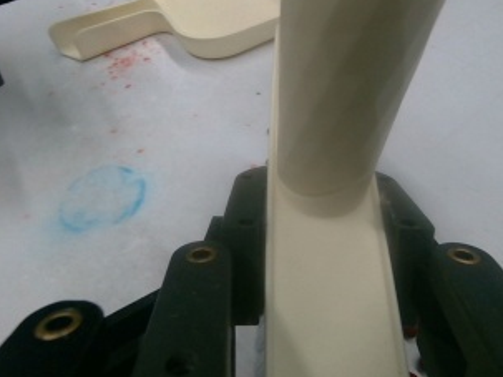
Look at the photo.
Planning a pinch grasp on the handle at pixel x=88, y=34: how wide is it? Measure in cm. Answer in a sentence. Edge to edge, the handle at pixel x=88, y=34 spans 3.1 cm.
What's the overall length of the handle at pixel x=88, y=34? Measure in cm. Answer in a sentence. Taking its longest dimension, the handle at pixel x=88, y=34 measures about 8.6 cm.
